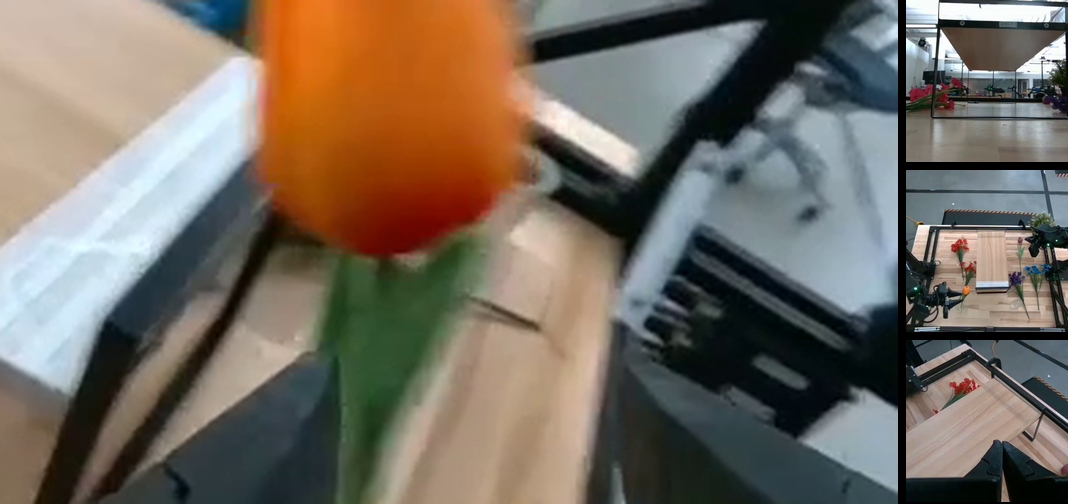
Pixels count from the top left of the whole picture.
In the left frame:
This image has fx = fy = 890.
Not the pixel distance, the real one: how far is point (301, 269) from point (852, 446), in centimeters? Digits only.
212.0
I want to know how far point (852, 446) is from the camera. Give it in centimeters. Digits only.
227.0
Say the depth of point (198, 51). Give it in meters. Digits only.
0.364
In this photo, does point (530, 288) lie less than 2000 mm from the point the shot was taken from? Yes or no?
Yes.
